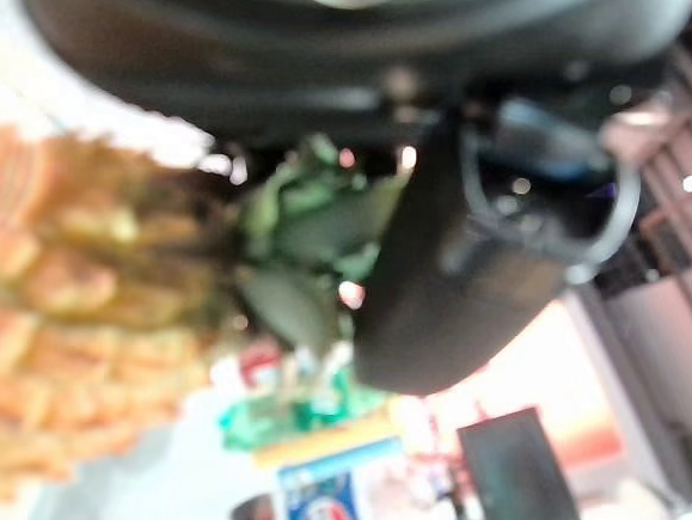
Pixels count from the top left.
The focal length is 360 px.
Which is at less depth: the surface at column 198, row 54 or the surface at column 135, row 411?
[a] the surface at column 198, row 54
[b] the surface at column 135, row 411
a
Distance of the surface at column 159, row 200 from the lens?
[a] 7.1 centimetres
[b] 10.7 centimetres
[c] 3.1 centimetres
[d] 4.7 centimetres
b
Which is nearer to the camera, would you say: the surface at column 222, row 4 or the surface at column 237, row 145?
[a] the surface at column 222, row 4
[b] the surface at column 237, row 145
a
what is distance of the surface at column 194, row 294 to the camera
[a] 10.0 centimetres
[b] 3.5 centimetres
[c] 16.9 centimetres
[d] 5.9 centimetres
a
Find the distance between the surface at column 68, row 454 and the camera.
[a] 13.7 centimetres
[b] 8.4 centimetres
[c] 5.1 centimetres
b
